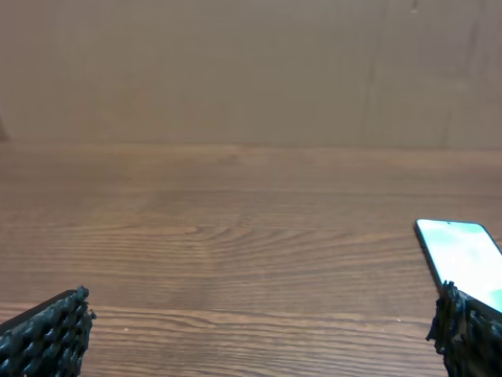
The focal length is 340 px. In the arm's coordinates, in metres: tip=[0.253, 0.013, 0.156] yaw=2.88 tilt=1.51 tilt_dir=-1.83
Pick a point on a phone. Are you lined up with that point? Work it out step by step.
Phone: at (468, 262)
Spot straight below the gripper: below the image
Offset right in the image ~ 0.221 m
Offset up in the image ~ 0.194 m
Image right, in the arm's axes = (cos(yaw), sin(yaw)) = (cos(2.88), sin(2.88)) = (-0.966, 0.259)
Image up, in the arm's axes = (-sin(yaw), cos(yaw)) = (-0.259, -0.966)
Move = offset right * image right + offset up * image up = 0.221 * (-0.966, 0.259) + 0.194 * (-0.259, -0.966) = (-0.264, -0.130) m
Goal = tip + move = (0.253, 0.013) + (-0.264, -0.130) = (-0.011, -0.117) m
Distance to move = sqrt((-0.264)**2 + (-0.130)**2) = 0.294 m
Lined up (within 0.02 m)? 0.294 >= 0.02, so no
